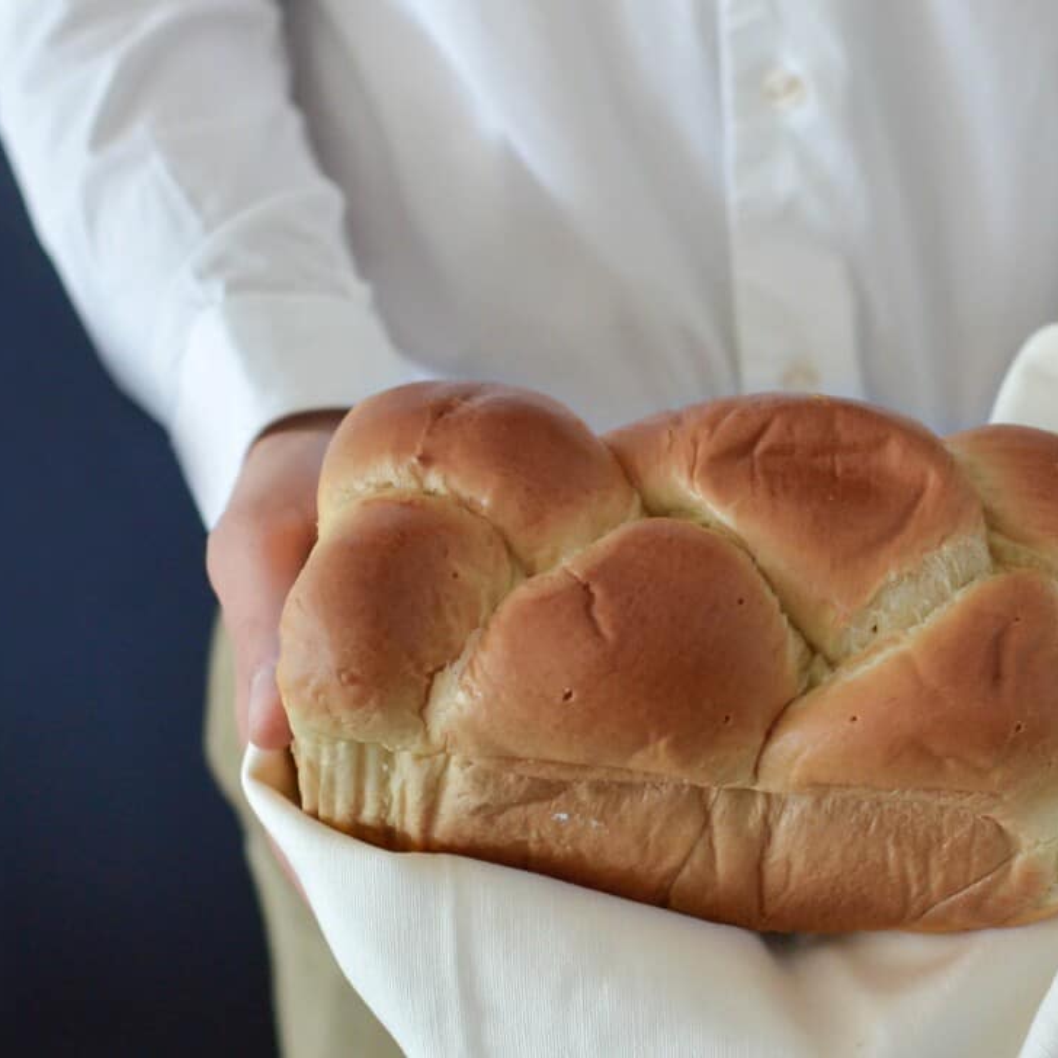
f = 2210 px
Depth-wise, the golden brown crust located at (746, 654) or the shirt cuff located at (269, 378): which comes first?
The golden brown crust is the nearer one.
